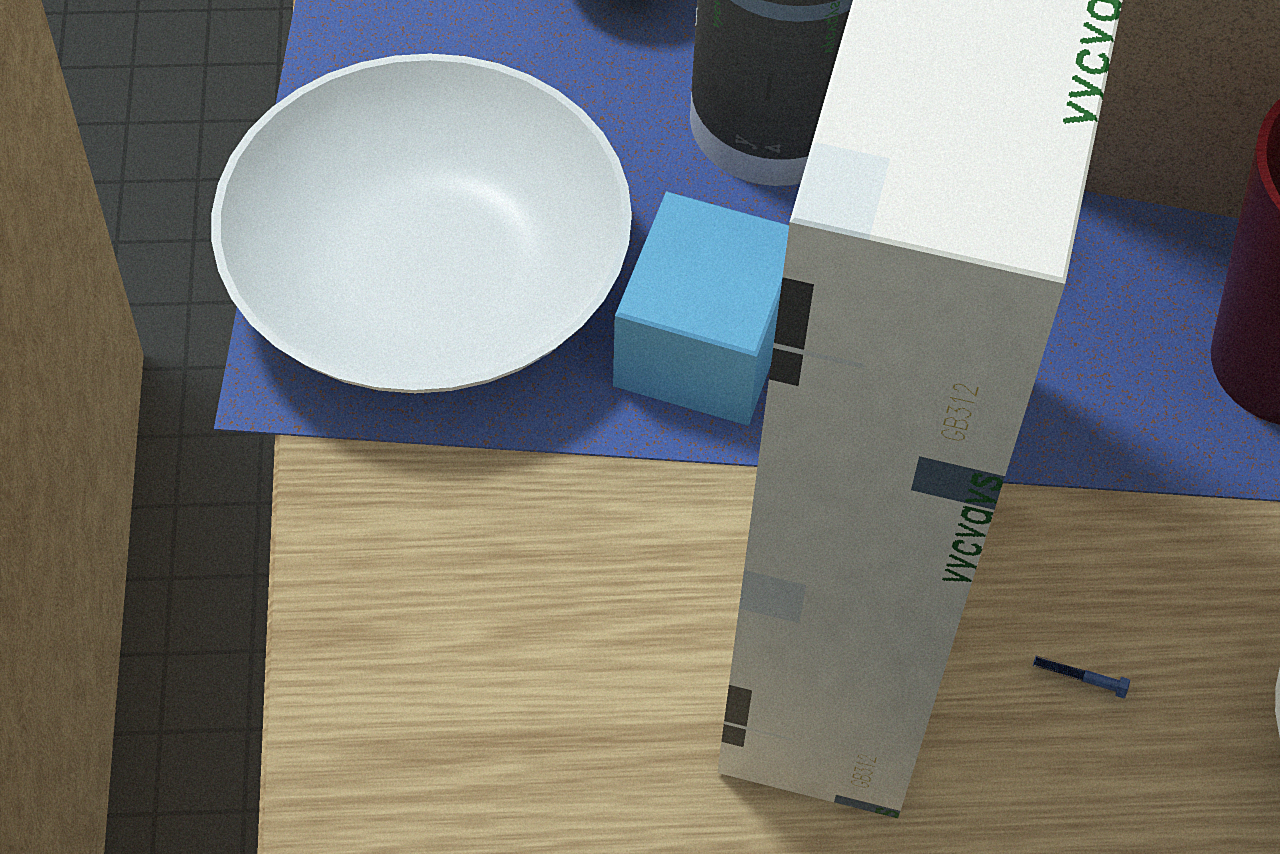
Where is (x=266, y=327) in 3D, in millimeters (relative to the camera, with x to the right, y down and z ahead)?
(-120, -32, 740)

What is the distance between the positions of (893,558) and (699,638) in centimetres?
17.0

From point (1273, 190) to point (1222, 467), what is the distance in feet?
0.367

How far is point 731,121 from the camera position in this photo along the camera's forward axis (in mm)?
796

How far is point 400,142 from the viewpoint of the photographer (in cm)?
81.0

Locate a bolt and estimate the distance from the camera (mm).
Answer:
[1085,676], 714 mm

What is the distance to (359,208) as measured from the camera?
80.3cm

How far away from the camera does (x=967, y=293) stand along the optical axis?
0.466 m

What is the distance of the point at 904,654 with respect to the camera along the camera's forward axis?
60.3 centimetres

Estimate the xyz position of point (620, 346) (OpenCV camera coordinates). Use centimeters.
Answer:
(-0.6, -2.6, 74.8)

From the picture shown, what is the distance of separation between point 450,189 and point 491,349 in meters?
0.072

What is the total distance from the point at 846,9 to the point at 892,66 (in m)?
0.270

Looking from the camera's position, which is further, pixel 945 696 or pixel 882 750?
pixel 945 696

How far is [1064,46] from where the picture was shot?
48.7 centimetres

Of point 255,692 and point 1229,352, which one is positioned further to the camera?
point 255,692

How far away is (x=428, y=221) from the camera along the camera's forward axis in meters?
0.801

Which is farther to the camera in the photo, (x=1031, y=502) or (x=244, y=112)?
(x=244, y=112)

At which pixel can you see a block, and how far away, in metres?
(702, 309), 0.735 metres

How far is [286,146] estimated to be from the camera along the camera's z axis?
79.3 centimetres
